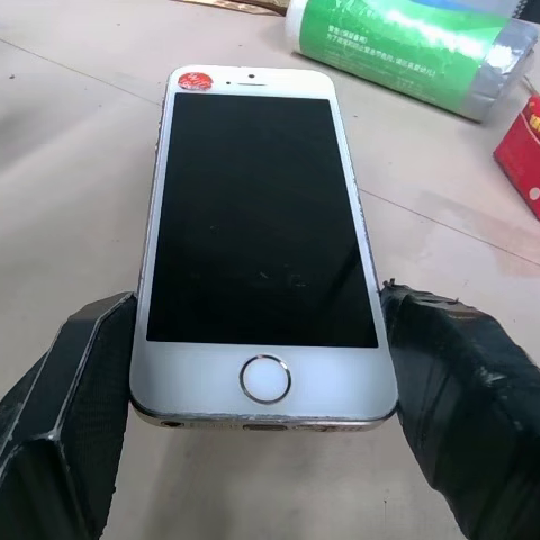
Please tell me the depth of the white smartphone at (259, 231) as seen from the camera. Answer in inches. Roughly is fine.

4 in.

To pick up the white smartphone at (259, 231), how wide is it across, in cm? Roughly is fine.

6 cm.

